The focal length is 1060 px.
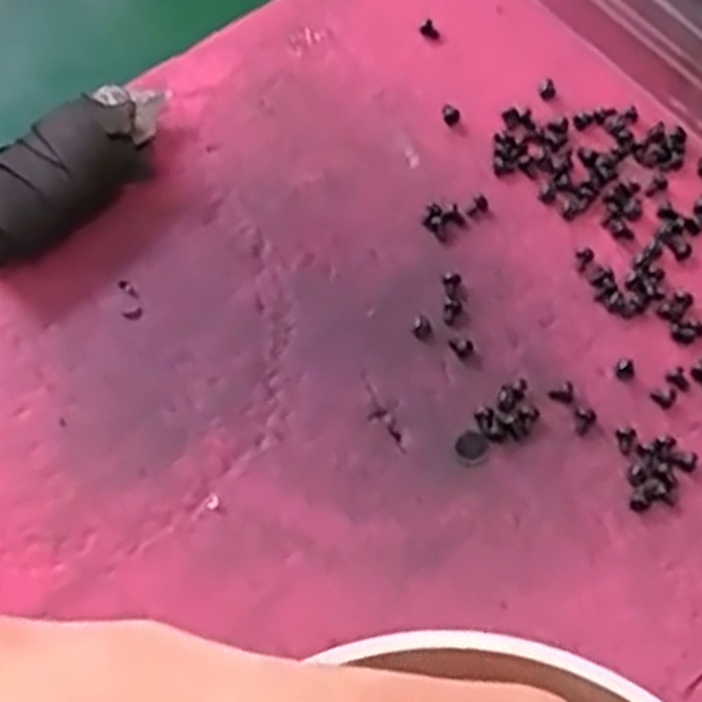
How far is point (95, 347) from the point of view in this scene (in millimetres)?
285

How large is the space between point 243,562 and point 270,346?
60 mm

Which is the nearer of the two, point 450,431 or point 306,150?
point 450,431

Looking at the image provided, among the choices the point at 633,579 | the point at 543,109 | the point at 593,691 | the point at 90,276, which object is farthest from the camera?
the point at 543,109

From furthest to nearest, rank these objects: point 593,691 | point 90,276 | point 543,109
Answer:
point 543,109 > point 90,276 > point 593,691

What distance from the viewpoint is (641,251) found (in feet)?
0.986

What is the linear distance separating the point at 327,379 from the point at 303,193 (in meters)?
0.061

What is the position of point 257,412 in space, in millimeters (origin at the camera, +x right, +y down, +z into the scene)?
(-24, 16, 276)

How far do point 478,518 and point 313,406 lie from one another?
5.1cm

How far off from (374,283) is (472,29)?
3.98 inches

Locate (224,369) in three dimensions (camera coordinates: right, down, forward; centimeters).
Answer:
(-3.4, 0.5, 28.3)

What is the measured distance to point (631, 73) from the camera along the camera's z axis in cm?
32.9

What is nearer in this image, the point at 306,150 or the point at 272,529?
the point at 272,529

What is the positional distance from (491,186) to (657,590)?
0.124m

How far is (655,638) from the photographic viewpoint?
0.822 feet

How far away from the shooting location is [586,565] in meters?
0.258

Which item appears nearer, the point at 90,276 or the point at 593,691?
the point at 593,691

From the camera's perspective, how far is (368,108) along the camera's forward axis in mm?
324

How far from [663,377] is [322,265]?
9.7 cm

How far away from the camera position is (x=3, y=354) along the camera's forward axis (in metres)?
0.284

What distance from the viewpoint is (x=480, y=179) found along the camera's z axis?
1.032ft

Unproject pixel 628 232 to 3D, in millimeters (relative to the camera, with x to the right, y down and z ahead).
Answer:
(78, -33, 304)

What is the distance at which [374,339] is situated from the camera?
0.286m
